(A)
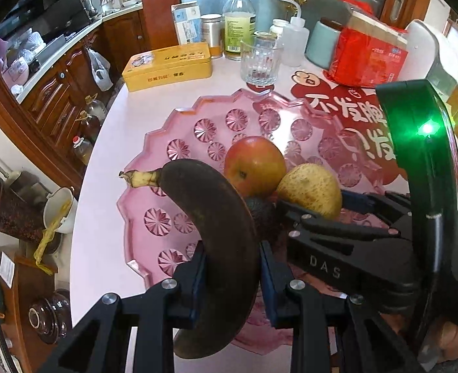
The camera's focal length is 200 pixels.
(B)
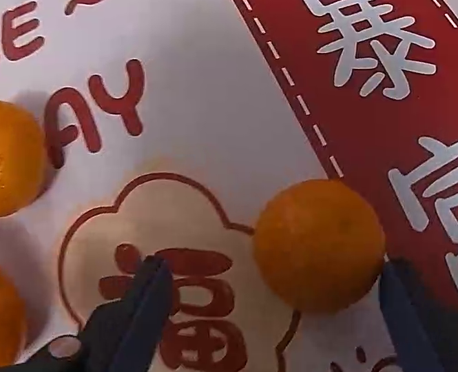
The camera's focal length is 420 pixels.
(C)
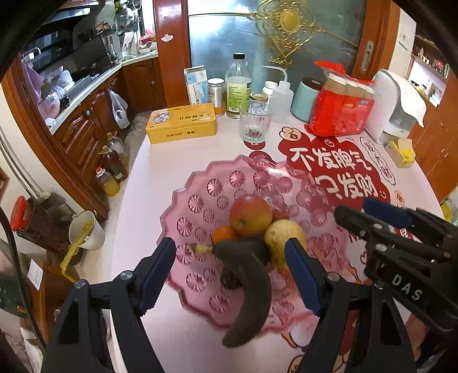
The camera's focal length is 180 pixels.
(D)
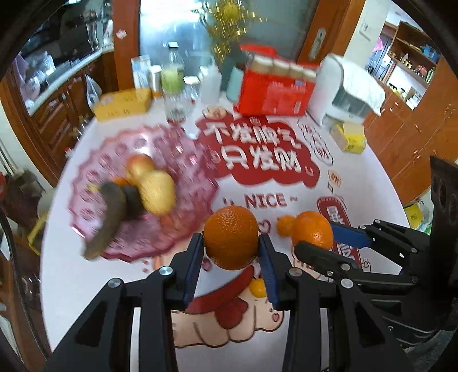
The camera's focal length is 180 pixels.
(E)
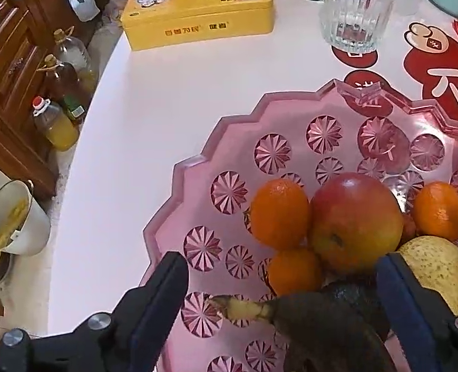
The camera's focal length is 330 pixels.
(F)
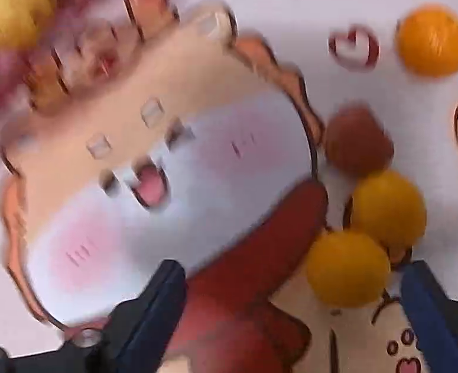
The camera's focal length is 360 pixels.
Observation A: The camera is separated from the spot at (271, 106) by 24cm.
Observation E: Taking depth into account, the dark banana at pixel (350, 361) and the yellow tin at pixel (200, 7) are 36cm apart.
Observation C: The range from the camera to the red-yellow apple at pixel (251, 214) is 25cm.
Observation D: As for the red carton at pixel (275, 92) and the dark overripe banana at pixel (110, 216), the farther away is the red carton.
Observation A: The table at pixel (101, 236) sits 22cm from the camera.
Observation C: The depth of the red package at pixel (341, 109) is 38cm.
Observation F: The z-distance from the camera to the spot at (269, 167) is 17cm.
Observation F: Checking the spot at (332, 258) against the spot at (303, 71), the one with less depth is the spot at (332, 258).
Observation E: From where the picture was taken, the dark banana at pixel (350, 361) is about 13cm away.
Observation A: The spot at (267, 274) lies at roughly 9cm from the camera.
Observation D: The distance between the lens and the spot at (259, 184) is 38cm.
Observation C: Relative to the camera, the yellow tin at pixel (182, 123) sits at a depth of 40cm.
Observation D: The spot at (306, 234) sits 14cm from the camera.
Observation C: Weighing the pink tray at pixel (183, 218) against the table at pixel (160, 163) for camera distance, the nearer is the pink tray.
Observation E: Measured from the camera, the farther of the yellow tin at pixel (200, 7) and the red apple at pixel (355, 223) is the yellow tin.
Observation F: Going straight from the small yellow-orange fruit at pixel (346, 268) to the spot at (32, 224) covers 15cm.
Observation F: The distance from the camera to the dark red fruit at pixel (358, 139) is 15cm.
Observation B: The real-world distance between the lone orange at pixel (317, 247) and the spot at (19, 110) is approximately 11cm.
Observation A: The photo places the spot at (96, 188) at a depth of 25cm.
